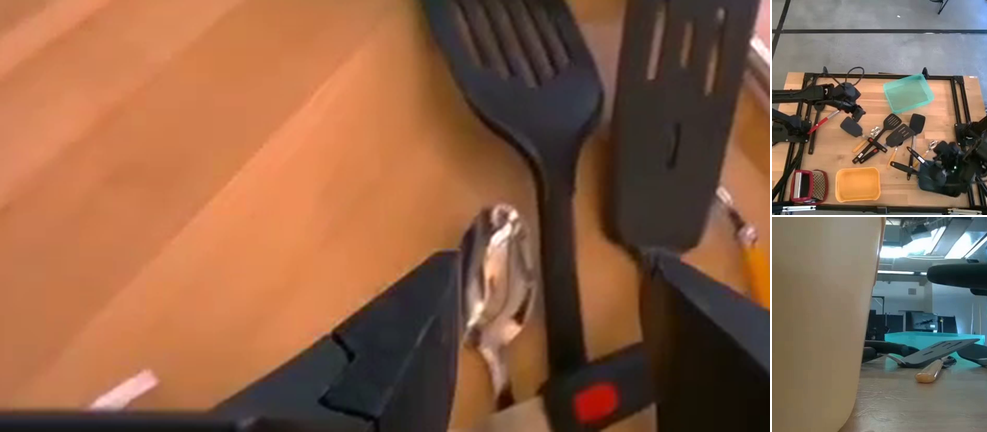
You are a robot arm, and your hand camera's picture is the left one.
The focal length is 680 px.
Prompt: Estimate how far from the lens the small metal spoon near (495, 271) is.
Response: 28.5 centimeters

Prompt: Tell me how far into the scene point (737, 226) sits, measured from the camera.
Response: 34.1 centimeters

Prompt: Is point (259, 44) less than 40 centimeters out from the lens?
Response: Yes

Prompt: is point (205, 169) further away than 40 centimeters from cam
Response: No

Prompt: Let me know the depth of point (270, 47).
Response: 28.9 centimeters

